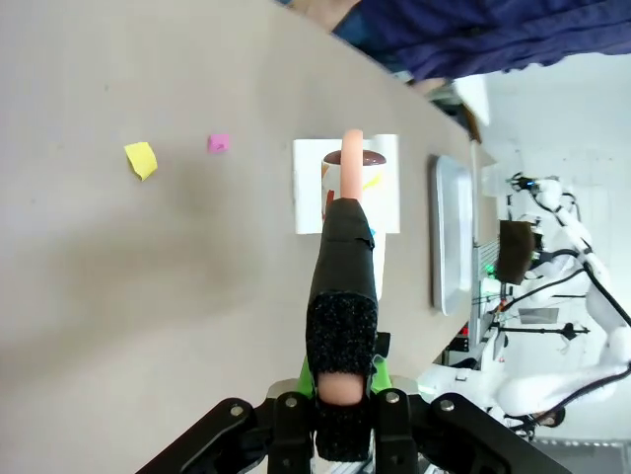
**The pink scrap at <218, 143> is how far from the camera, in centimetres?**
29.6 centimetres.

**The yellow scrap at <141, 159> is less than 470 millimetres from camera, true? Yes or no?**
Yes.

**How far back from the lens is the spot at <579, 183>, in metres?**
2.909 metres.

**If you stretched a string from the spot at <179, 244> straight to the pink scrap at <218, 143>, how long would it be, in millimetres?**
94 millimetres.

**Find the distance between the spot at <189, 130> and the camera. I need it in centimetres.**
27.2 centimetres.

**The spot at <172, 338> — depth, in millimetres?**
265 millimetres.

